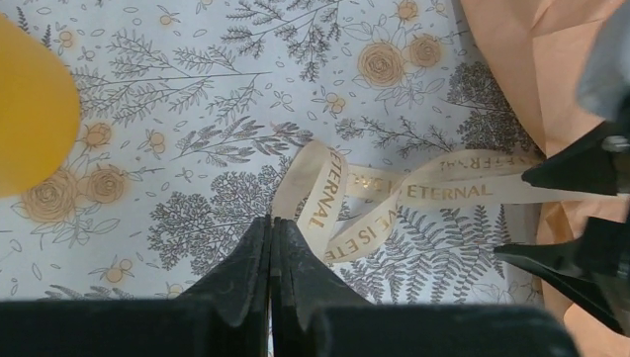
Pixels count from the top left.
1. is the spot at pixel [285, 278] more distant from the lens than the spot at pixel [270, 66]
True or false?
False.
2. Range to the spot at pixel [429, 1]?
37.2 cm.
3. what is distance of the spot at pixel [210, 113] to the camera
32.9 cm.
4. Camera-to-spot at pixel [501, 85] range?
34.0 cm.
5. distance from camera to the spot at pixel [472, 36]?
37.5 cm.
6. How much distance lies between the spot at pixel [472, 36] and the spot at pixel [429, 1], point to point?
4.7 cm.
